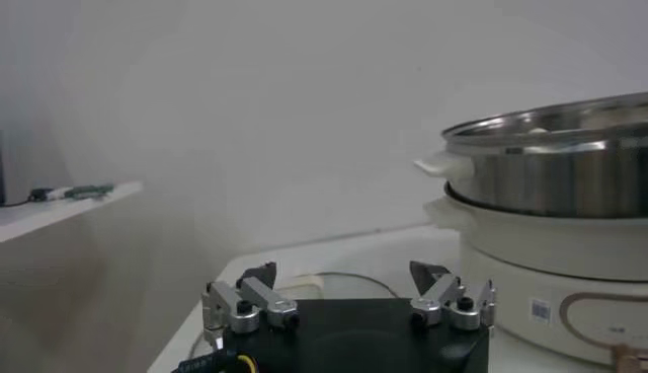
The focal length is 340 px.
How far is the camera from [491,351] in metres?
0.34

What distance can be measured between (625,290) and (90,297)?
1.01m

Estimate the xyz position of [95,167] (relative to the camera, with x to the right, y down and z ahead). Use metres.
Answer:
(-0.518, -0.055, 0.751)

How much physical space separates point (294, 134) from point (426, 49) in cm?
31.1

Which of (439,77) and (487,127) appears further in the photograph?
(439,77)

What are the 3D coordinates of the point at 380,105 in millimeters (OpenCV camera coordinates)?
(114, -174, 678)

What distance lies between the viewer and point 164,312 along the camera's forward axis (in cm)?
81.6

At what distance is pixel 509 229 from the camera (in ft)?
1.04

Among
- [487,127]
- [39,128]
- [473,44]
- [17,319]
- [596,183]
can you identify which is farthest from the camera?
[17,319]

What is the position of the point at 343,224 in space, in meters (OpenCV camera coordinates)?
(0.043, 0.071, 0.738)

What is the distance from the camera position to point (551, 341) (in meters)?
0.31

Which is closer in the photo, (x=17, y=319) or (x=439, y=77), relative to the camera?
(x=439, y=77)

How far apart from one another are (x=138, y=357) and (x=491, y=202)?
0.93 metres

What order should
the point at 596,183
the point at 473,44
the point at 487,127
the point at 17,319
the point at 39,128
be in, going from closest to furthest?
1. the point at 596,183
2. the point at 487,127
3. the point at 473,44
4. the point at 39,128
5. the point at 17,319

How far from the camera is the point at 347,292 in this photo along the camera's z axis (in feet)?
1.66

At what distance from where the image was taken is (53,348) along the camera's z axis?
2.827ft

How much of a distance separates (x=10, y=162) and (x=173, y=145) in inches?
15.88

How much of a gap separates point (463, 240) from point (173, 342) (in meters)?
0.42

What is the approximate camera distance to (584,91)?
0.64 m

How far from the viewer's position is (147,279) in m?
0.80

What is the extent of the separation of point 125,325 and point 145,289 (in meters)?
0.12

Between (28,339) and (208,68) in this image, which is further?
(28,339)

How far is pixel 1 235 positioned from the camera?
1.260 feet
